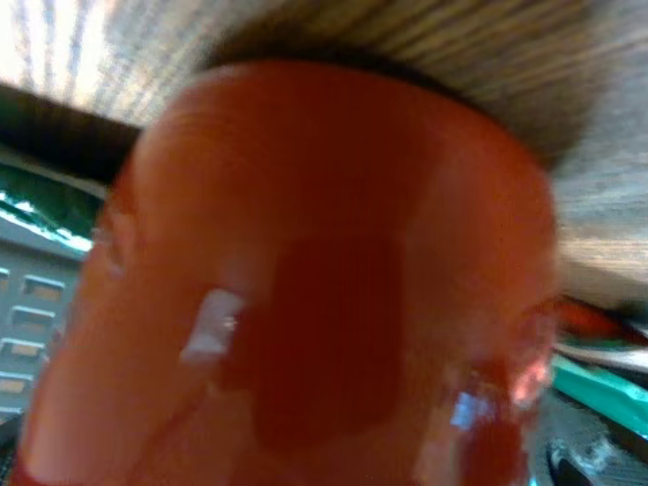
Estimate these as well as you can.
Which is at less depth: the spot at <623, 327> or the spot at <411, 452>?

the spot at <411, 452>

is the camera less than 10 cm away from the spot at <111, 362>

yes

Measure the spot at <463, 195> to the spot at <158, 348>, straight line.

4.1 cm

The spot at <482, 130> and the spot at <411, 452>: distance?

4.0 cm

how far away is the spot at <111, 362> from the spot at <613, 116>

6.2 cm

